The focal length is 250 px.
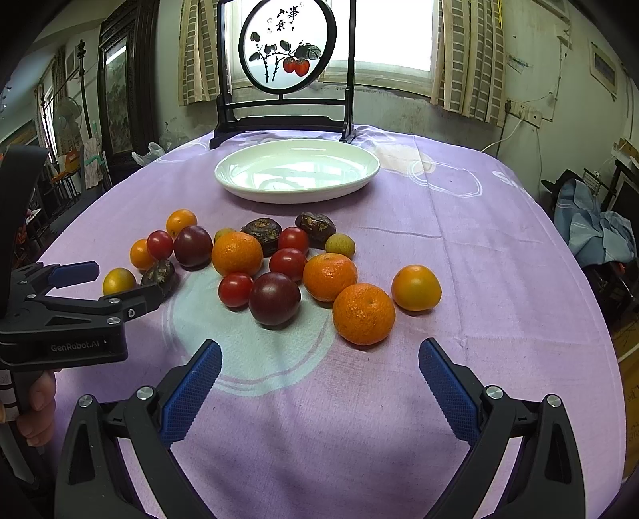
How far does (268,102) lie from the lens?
1.618 ft

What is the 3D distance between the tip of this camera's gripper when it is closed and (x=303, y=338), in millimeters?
50

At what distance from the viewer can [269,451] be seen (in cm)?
11.6

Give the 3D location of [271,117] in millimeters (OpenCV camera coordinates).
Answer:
(-125, -395, 531)

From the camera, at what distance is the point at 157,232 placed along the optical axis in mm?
205

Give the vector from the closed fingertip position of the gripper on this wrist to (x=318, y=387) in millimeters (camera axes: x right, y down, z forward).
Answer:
(-2, 38, 19)

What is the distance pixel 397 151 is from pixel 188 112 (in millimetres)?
1385

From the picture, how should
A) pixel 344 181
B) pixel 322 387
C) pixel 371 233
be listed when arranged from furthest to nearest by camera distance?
1. pixel 344 181
2. pixel 371 233
3. pixel 322 387

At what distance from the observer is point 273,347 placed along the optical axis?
16.9 cm

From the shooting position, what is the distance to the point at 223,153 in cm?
46.1

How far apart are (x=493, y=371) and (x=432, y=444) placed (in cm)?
7.7

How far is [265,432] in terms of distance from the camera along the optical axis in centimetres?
12.4

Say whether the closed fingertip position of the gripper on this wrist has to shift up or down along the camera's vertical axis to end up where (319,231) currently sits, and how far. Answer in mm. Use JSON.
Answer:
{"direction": "up", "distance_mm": 75}

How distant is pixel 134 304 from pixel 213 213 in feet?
0.695

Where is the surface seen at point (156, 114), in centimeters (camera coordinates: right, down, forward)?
(-111.1, -106.8, 112.7)

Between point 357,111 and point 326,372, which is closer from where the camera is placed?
point 326,372

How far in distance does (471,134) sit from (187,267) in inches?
48.33

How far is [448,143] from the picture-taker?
0.938 metres

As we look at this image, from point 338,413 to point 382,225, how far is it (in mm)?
212

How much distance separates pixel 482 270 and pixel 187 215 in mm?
333

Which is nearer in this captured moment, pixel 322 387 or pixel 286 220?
pixel 322 387

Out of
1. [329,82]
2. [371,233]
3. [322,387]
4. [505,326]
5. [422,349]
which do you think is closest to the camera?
[422,349]

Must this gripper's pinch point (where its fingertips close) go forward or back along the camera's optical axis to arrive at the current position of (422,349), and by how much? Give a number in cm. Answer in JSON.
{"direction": "back", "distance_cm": 2.0}

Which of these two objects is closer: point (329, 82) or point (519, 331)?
point (519, 331)

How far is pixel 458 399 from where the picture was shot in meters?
0.070

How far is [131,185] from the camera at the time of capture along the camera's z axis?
0.380 metres

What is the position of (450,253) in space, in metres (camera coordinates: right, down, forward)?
(0.143, -0.021, 0.245)
